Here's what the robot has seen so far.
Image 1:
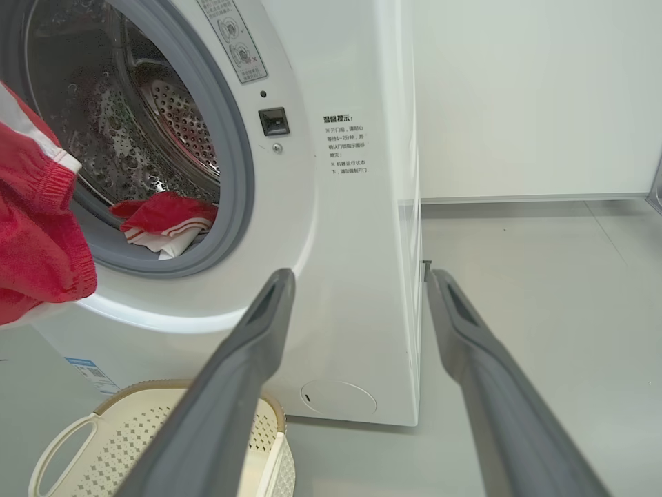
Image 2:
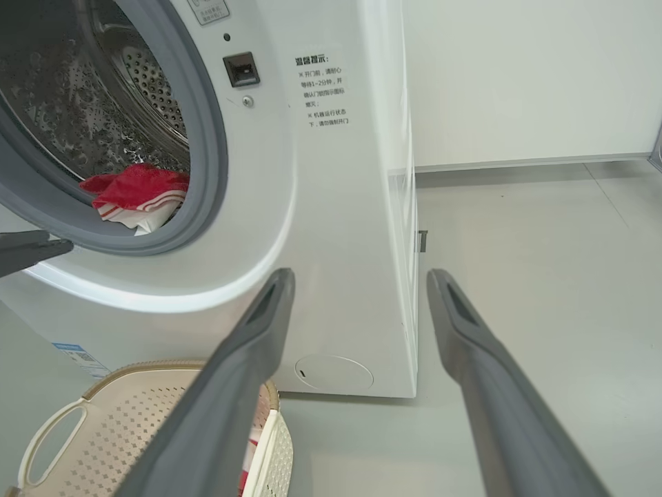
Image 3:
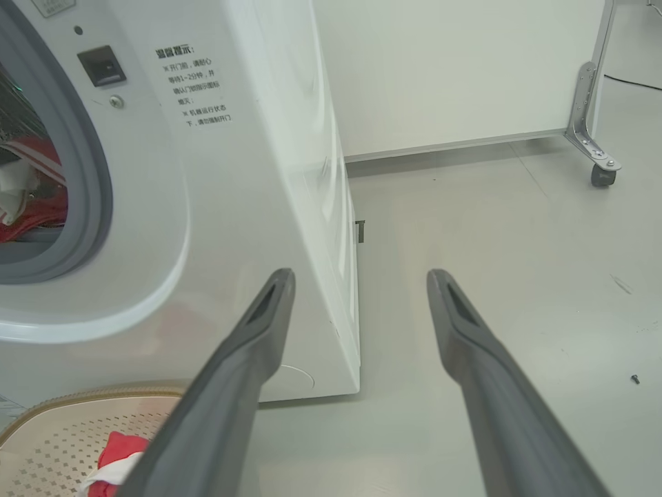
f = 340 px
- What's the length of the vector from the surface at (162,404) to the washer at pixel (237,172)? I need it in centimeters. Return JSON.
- {"answer_cm": 30.7}
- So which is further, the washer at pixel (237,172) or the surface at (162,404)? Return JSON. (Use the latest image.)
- {"answer": "surface at (162,404)"}
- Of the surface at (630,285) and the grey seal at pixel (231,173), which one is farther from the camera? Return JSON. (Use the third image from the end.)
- {"answer": "surface at (630,285)"}
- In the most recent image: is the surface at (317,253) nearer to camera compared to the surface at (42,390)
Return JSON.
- {"answer": true}
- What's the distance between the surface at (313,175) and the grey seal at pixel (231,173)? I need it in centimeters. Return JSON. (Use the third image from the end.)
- {"answer_cm": 7.3}
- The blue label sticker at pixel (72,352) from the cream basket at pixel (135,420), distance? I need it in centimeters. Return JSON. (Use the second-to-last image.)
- {"answer_cm": 15.7}
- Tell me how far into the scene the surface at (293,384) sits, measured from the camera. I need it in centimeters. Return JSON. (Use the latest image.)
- {"answer_cm": 41.1}
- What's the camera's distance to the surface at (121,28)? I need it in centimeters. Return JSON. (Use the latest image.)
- {"answer_cm": 16.8}
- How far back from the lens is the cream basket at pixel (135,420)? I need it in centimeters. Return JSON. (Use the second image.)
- {"answer_cm": 46.4}
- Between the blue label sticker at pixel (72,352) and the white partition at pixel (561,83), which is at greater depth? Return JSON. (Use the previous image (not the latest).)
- {"answer": "white partition"}
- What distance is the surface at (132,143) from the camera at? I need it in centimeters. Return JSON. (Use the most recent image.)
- {"answer_cm": 22.6}
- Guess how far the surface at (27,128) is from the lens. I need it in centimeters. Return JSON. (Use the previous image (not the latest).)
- {"answer_cm": 38.4}
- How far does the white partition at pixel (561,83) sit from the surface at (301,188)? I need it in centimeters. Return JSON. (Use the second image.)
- {"answer_cm": 67.7}
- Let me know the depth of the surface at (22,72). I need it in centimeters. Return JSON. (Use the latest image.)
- {"answer_cm": 19.3}
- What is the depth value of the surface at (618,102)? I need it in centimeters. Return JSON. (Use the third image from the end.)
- {"answer_cm": 62.6}
